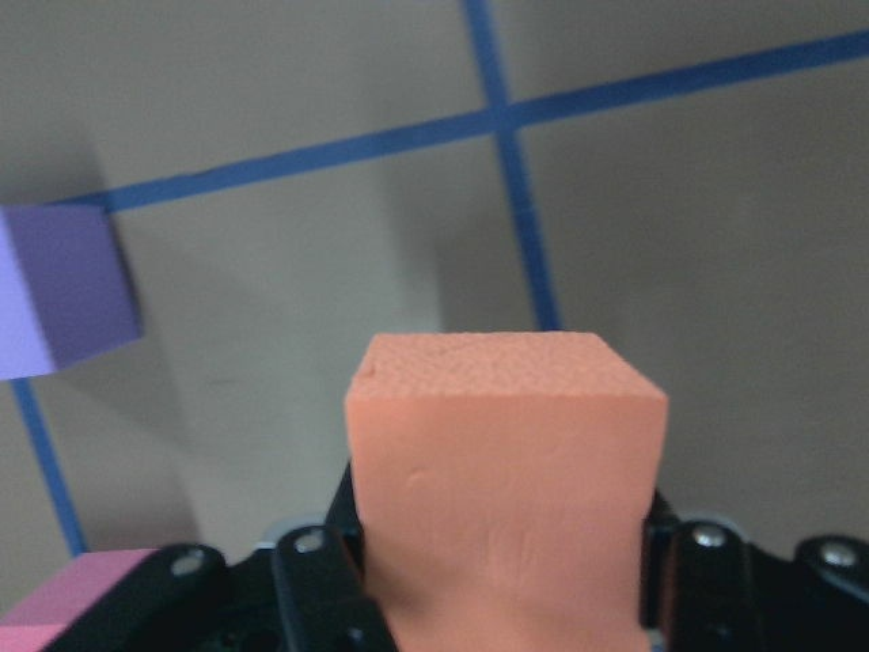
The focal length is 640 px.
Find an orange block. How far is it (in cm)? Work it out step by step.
Position in the image: (505, 448)
Opposite edges: (356, 492), (652, 492)
Apparent span = 652 - 356 = 296 px
Real span ≈ 5.6 cm
Distance from the camera = focal length × real span / apparent span = 640 × 5.6 / 296 = 12.1 cm
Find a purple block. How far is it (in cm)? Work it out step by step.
Position in the image: (68, 311)
Opposite edges: (69, 207), (69, 364)
Apparent span = 364 - 207 = 157 px
Real span ≈ 6.4 cm
Distance from the camera = focal length × real span / apparent span = 640 × 6.4 / 157 = 26.1 cm
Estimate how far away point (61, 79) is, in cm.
26.1
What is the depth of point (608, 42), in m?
0.24
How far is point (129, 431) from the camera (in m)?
0.28
